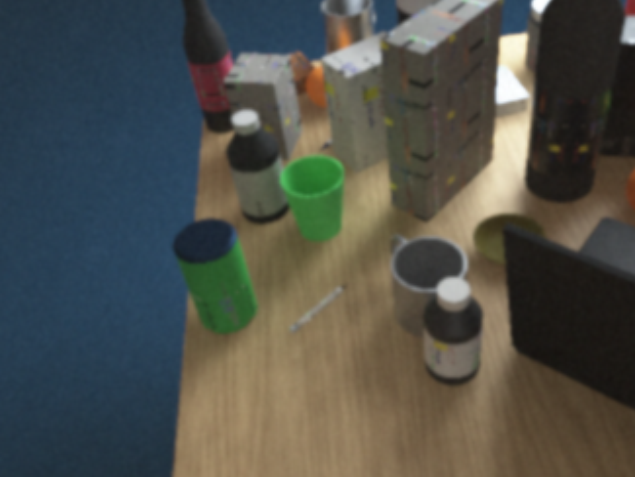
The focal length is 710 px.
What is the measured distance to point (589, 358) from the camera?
2.113 ft

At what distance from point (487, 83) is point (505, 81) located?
0.209 meters

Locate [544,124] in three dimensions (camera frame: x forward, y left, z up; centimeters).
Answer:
(82.1, -26.5, 13.3)

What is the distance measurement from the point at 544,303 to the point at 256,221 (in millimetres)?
420

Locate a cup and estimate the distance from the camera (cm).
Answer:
(321,208), 83.9 cm

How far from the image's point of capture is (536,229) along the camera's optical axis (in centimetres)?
83.3

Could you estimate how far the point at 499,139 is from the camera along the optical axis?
3.243 feet

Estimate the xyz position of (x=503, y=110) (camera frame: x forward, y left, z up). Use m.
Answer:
(1.018, -0.269, 0.185)

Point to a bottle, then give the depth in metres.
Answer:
(452, 333), 0.659 metres

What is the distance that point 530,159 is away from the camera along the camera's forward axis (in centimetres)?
87.7

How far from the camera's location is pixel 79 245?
189.0 cm

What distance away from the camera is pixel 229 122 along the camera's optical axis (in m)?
1.067

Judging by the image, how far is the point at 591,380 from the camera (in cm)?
67.6

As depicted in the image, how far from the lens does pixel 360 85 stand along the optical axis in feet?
2.911

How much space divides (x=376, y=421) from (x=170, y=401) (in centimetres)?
89.7
